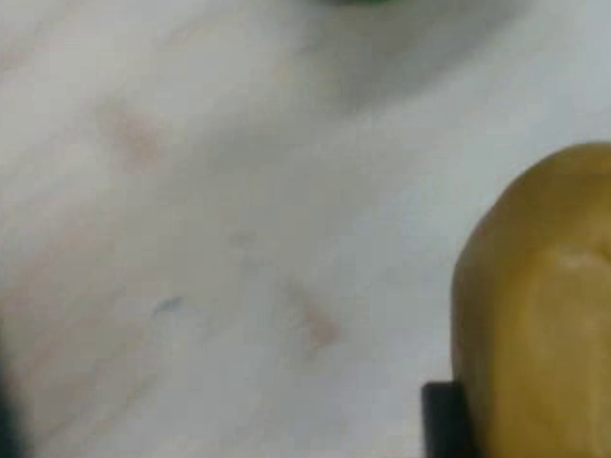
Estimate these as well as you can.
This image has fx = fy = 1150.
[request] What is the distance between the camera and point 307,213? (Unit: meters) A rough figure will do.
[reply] 0.34
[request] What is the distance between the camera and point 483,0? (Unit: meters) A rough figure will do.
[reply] 0.35
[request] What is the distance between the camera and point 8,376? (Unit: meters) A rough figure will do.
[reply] 0.34
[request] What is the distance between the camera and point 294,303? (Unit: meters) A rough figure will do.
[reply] 0.34
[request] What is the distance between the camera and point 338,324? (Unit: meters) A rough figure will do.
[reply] 0.33
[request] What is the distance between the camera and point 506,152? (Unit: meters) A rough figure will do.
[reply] 0.34
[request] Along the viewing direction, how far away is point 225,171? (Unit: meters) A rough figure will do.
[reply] 0.34
